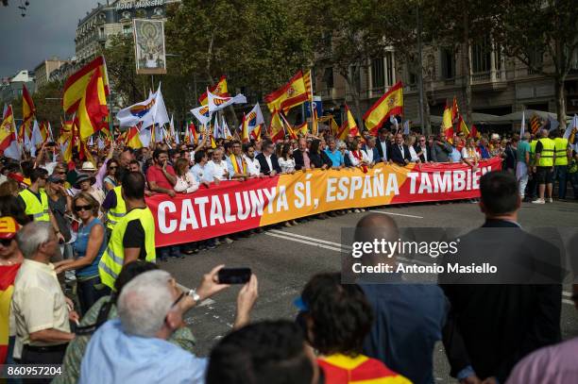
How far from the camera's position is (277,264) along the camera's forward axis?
8570 mm

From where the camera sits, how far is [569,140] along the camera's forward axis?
16.2m

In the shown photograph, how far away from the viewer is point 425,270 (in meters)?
4.58

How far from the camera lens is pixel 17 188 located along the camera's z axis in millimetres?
7262

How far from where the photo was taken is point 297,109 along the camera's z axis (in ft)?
195

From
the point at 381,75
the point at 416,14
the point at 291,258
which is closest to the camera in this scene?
the point at 291,258

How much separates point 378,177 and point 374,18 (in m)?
22.4

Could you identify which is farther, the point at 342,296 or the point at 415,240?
the point at 415,240

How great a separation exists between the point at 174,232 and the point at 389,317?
24.1 feet

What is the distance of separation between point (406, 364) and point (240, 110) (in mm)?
70662

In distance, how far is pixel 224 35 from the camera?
126 feet

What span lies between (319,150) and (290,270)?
528 centimetres

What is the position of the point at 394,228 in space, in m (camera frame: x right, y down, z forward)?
(0.51, 0.18, 2.82)

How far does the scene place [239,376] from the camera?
166 centimetres

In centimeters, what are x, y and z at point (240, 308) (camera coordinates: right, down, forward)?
(-22, 53, 263)

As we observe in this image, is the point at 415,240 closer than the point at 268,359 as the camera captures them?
No

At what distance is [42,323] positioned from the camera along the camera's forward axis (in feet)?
11.0

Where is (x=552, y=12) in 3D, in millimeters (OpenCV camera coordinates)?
(10338, -7028, 22688)

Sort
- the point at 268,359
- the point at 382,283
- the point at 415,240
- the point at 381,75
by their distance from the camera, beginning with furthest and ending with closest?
1. the point at 381,75
2. the point at 415,240
3. the point at 382,283
4. the point at 268,359

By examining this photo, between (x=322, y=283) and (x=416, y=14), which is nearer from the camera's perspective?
(x=322, y=283)

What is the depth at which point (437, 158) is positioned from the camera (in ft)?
49.6

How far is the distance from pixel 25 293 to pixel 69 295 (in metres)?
4.30

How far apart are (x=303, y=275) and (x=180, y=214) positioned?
286 cm
